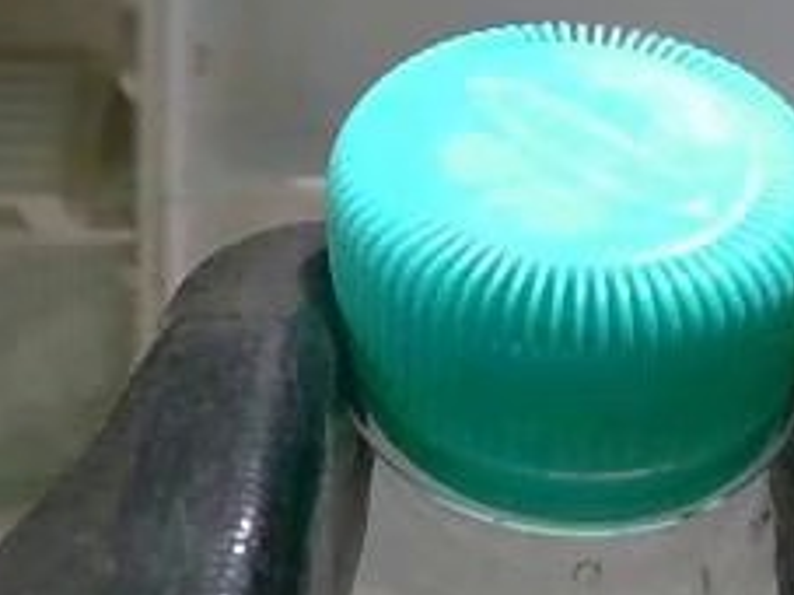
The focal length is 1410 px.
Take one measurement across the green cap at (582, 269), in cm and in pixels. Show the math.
Physical size: about 3.1 cm
Edges: (582, 29), (582, 523)
Size in pixels = 523 - 29 = 494 px
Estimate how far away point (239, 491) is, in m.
0.066
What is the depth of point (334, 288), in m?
0.086
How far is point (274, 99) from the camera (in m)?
0.654
